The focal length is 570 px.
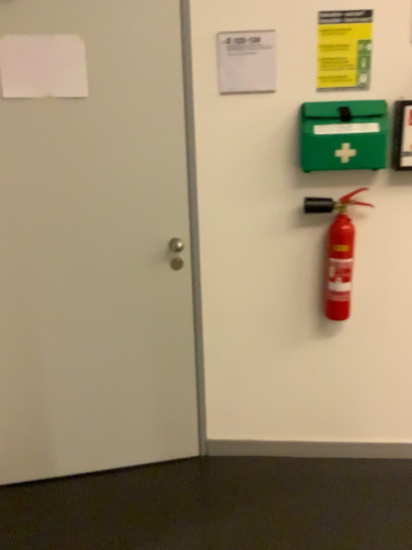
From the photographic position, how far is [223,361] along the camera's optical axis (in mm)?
2530

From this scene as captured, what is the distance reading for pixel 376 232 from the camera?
2275mm

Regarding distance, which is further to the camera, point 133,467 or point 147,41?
point 133,467

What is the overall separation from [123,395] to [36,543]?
0.66 meters

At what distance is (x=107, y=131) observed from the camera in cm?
220

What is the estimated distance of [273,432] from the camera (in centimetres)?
261

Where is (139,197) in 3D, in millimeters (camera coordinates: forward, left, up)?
(2283, 268, 311)

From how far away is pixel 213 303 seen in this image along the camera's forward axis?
2444mm

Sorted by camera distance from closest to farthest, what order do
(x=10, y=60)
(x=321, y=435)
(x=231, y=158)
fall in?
(x=10, y=60)
(x=231, y=158)
(x=321, y=435)

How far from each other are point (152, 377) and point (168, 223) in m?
0.69

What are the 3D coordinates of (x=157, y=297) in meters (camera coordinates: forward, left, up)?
(2.42, 0.20, -0.10)

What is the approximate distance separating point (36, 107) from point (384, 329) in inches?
65.4

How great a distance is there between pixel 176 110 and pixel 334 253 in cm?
83

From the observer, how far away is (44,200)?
2248 mm

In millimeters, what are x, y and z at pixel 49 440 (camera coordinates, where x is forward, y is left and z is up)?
(2549, 693, -732)

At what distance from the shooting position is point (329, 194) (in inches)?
88.5

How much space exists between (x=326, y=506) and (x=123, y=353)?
1039 millimetres

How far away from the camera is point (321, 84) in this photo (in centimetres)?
213

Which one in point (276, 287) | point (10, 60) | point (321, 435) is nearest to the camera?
point (10, 60)

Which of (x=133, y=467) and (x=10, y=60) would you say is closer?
(x=10, y=60)

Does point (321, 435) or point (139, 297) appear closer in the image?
point (139, 297)

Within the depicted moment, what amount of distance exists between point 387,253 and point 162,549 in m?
1.42

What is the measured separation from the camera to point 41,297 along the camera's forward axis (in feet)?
7.73
